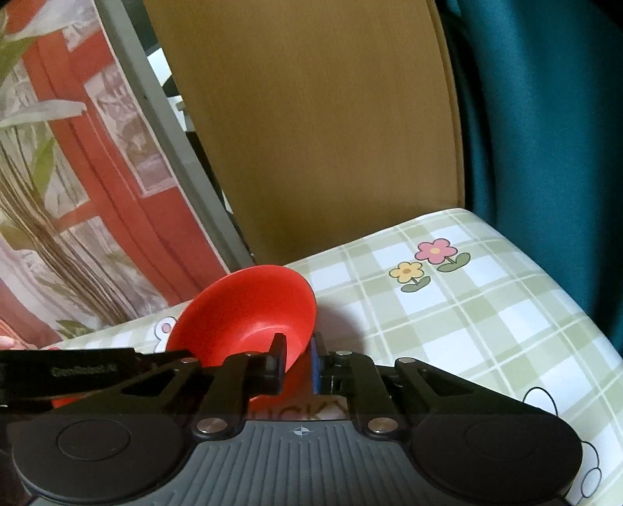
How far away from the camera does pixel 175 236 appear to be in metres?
0.31

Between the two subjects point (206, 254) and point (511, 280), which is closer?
point (511, 280)

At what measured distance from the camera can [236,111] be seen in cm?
28.8

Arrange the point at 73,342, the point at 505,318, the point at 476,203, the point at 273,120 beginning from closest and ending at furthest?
the point at 505,318 < the point at 273,120 < the point at 476,203 < the point at 73,342

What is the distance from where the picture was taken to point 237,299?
0.716ft

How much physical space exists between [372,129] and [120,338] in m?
0.39

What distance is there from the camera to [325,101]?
0.857 feet

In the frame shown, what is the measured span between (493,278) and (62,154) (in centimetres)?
44.7

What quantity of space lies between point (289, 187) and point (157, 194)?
15.1 cm

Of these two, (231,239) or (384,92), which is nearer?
(384,92)

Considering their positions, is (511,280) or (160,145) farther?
(160,145)

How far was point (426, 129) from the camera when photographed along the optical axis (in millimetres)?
269

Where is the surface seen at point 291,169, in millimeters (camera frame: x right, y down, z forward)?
(-6, -118, 319)

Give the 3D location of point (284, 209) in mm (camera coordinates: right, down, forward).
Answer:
(-15, -78, 354)

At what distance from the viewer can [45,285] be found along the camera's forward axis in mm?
328

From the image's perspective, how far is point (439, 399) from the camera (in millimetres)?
62

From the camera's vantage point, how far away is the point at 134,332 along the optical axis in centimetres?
31.7

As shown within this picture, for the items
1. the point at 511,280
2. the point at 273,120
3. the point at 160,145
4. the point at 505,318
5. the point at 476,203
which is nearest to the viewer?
the point at 505,318

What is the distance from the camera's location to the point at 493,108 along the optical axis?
212mm

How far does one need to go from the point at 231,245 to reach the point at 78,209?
0.20 meters

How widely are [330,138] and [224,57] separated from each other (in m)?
0.15

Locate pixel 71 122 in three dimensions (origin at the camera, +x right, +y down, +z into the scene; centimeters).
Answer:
(-23.7, -15.8, 20.7)

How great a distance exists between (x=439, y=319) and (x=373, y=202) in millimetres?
178
